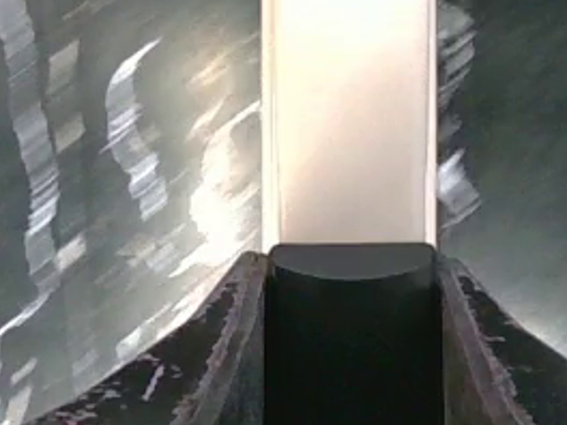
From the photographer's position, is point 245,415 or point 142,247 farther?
point 142,247

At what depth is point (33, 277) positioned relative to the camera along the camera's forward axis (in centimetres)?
22.5

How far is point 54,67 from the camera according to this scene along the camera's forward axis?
0.672ft

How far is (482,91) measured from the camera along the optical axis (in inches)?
7.04

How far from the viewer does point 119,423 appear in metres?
0.080

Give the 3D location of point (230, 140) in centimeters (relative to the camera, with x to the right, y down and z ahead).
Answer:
(-1.2, -1.7, 19.8)

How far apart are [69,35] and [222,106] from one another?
0.040 meters

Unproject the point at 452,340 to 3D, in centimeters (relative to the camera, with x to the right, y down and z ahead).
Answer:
(2.2, 1.6, 10.8)

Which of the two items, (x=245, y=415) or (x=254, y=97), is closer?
(x=245, y=415)

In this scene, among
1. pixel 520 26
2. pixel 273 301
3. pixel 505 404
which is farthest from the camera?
pixel 520 26

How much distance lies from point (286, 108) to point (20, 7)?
9.5 cm

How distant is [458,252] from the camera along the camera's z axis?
0.626 ft

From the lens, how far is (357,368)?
0.135 metres

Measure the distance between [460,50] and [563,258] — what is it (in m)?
0.052

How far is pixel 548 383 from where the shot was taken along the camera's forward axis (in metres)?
0.086

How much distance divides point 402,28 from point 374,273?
40 millimetres

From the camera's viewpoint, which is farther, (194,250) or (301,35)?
(194,250)

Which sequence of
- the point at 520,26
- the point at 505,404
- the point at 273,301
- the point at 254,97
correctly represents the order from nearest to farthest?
the point at 505,404, the point at 273,301, the point at 520,26, the point at 254,97

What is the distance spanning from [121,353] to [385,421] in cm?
10.6

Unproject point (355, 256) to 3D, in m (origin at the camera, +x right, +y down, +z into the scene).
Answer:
(0.012, 0.007, 0.138)

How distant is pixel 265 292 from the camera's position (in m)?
0.135

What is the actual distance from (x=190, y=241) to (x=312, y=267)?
0.078m

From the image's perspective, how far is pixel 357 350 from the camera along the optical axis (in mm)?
134
